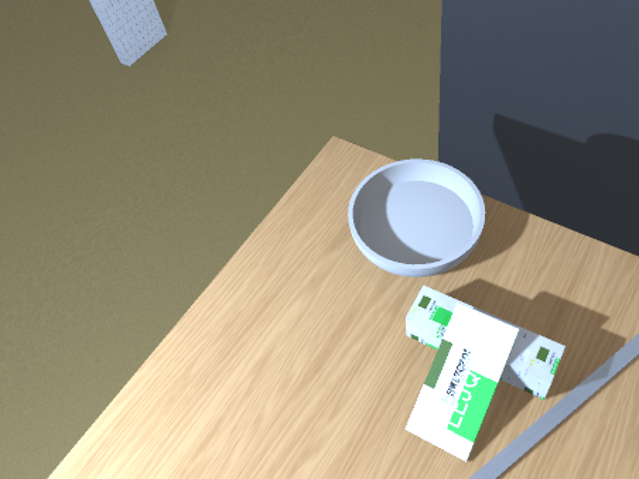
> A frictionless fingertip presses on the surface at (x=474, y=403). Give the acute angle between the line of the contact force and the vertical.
approx. 26 degrees
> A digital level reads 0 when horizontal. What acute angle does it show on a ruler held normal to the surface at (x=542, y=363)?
approx. 90 degrees
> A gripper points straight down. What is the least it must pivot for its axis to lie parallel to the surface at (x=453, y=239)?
approx. 90 degrees
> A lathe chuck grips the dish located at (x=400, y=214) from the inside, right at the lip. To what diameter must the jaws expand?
approx. 12.8 centimetres
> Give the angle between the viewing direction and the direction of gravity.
approx. 35 degrees
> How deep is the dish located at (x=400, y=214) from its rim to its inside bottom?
approx. 2.5 centimetres
